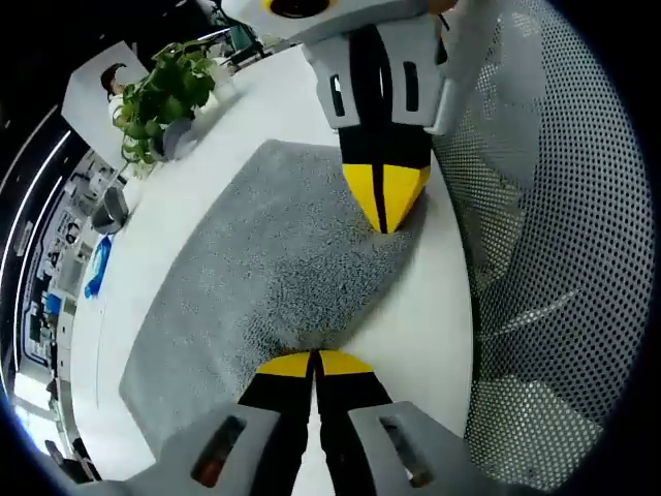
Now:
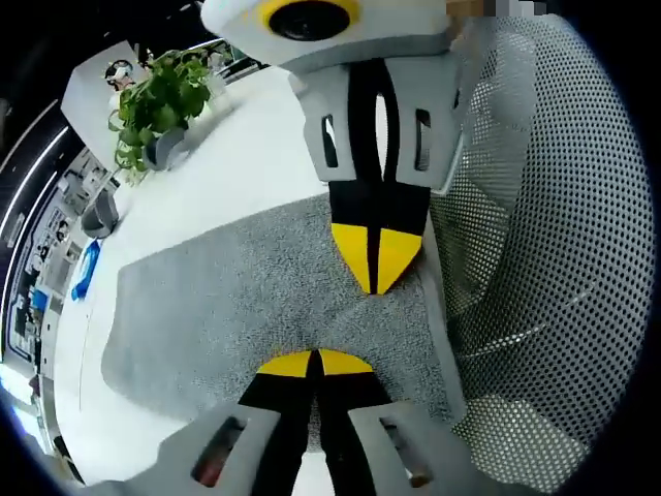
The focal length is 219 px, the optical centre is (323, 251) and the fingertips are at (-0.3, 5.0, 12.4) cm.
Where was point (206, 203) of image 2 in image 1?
[217, 186]
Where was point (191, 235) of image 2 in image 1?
[200, 217]
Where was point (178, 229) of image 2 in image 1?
[189, 215]
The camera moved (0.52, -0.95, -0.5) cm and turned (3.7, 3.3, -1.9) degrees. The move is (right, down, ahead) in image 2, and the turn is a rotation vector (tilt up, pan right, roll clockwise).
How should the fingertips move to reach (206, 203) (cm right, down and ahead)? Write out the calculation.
Same point in image 1: (217, 186)
Lens distortion: too large to triangulate
Estimated depth ≈ 25.9 cm
Right of the camera ≈ -15.8 cm
Down from the camera ≈ -6.5 cm
From the fingertips = (right, down, depth) − fingertips = (-15.8, -6.5, 25.9) − (-0.3, 5.0, 12.4) = (-15.5, -11.5, 13.5) cm
Would the fingertips close on that exact spot? no
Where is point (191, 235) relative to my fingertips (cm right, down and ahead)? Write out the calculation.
Same point in image 1: (200, 217)
Lens distortion: too large to triangulate
Estimated depth ≈ 23.2 cm
Right of the camera ≈ -16.1 cm
Down from the camera ≈ -2.0 cm
From the fingertips = (right, down, depth) − fingertips = (-16.1, -2.0, 23.2) − (-0.3, 5.0, 12.4) = (-15.8, -7.0, 10.8) cm
Would the fingertips close on that exact spot? no
